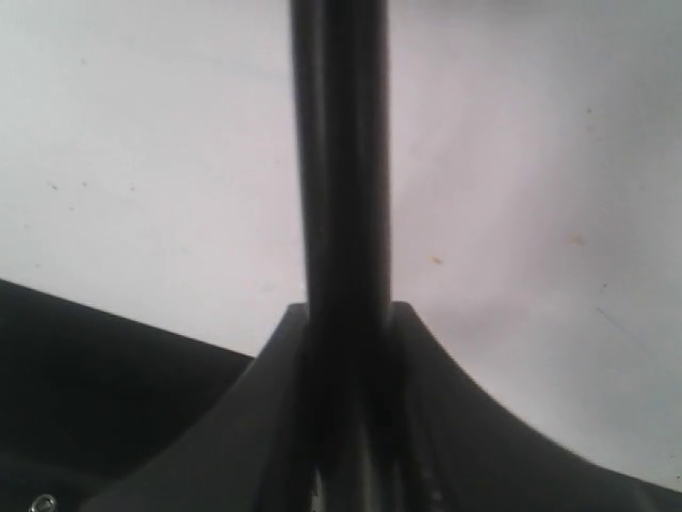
<question>So which is further, the point at <286, 372> or the point at <440, 440>?
(A) the point at <440, 440>
(B) the point at <286, 372></question>
<answer>B</answer>
<question>the depth at the point at <594, 45>?
(A) 0.178 meters
(B) 0.104 meters
(C) 0.303 meters</question>
<answer>B</answer>
<question>Which is nearest the camera out of the point at <500, 337> and the point at <228, 29>?
(A) the point at <500, 337>
(B) the point at <228, 29></question>
<answer>B</answer>
<question>From the camera, how far is the point at <578, 124>?
(A) 0.195 meters
(B) 0.114 meters</question>
<answer>B</answer>
<question>Compute the norm of the vector from the point at <500, 337> to the point at <578, 124>.
(A) 0.068 meters
(B) 0.297 meters
(C) 0.143 meters
(D) 0.033 meters</question>
<answer>A</answer>
<question>Give me the range from the camera to the point at <420, 392>.
(A) 0.053 meters
(B) 0.024 meters
(C) 0.035 meters
(D) 0.080 meters</question>
<answer>D</answer>
